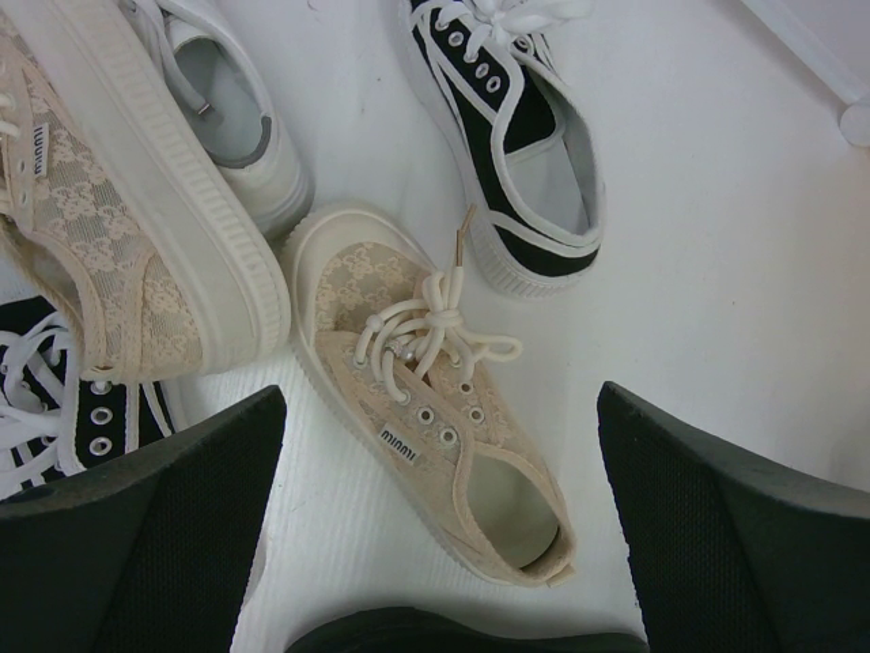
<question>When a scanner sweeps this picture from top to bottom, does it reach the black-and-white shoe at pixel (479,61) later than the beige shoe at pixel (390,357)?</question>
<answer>no</answer>
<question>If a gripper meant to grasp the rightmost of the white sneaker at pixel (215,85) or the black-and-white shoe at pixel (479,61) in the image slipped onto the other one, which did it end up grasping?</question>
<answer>the white sneaker</answer>
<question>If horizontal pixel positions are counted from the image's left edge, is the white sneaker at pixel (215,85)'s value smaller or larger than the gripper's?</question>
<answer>smaller</answer>
